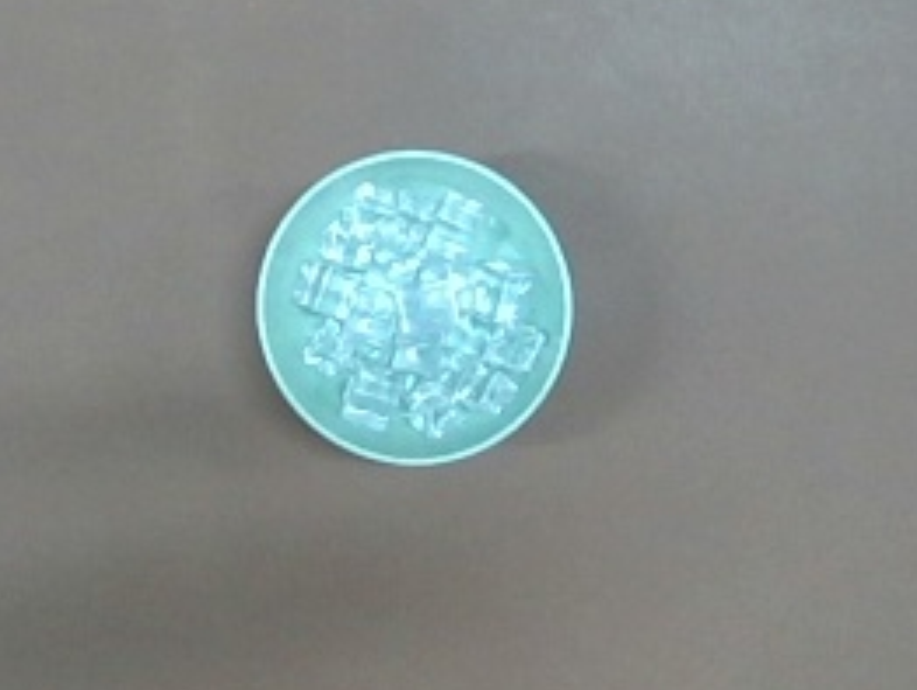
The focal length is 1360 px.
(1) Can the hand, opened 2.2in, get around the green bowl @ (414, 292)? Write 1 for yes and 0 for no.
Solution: 0
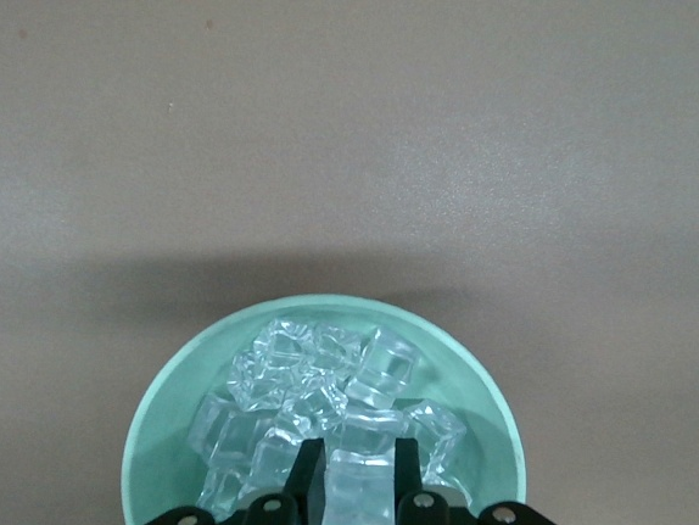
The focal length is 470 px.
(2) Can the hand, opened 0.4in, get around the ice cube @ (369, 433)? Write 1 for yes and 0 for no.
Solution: 0
